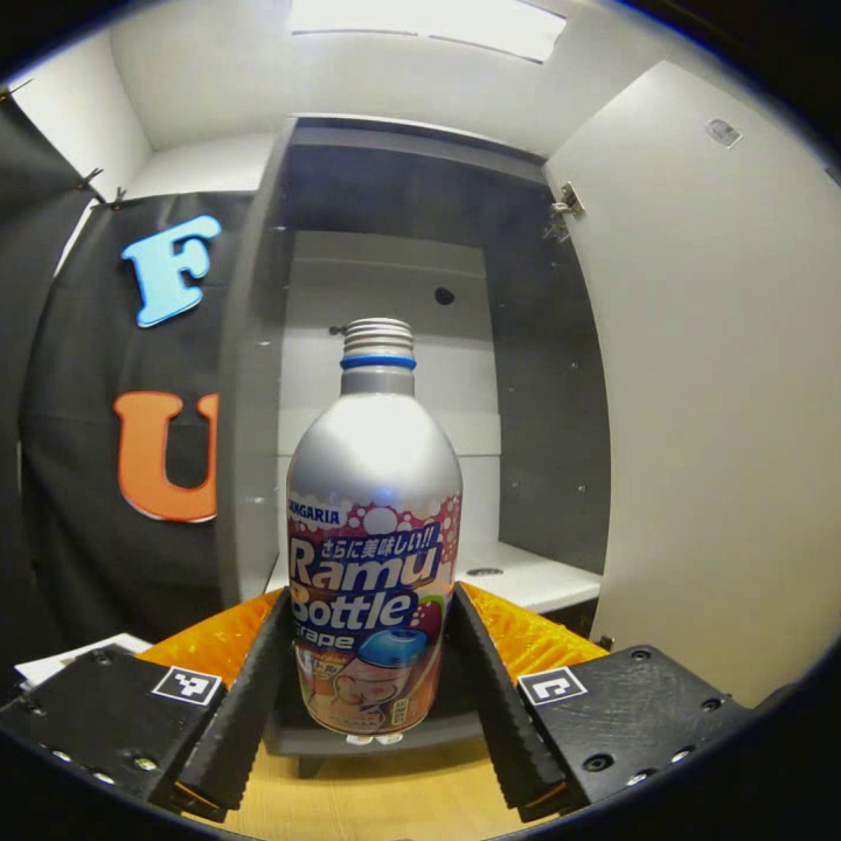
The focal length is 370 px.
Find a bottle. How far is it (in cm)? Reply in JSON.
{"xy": [372, 474], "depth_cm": 10.1}
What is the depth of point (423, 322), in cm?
58.9
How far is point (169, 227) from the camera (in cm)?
77.7
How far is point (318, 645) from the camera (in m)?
0.105
